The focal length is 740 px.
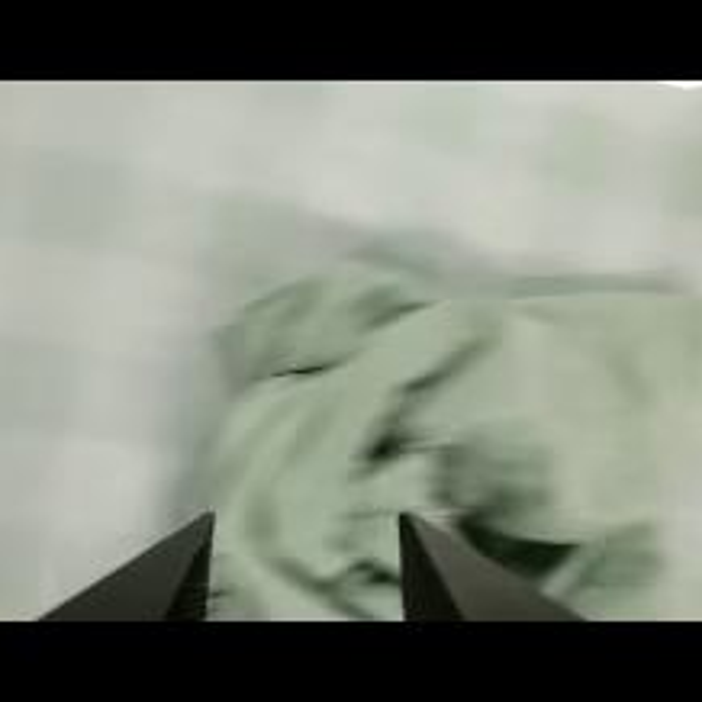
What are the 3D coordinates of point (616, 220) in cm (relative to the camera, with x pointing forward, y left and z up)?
(43.2, -14.9, 7.3)

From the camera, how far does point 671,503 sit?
0.432 meters

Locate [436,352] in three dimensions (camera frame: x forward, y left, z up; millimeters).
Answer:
(393, -45, -1)

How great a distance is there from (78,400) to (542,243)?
0.258m

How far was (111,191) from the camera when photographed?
34.2 cm

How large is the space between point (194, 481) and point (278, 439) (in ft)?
0.151

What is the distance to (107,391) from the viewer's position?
1.108 ft

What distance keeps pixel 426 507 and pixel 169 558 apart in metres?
0.245

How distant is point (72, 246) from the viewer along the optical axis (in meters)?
0.335

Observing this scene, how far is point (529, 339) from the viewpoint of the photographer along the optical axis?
15.95 inches

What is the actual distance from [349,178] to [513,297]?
0.364 feet

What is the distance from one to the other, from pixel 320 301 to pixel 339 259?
0.078ft

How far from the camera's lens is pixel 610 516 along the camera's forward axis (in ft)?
1.361

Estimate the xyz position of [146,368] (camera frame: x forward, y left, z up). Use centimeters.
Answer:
(34.4, 9.7, -0.8)

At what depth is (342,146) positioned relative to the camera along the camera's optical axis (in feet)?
1.248

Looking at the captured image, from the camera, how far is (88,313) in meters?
0.337

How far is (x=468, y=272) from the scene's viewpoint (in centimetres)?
40.1

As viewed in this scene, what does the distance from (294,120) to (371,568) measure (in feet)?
0.745
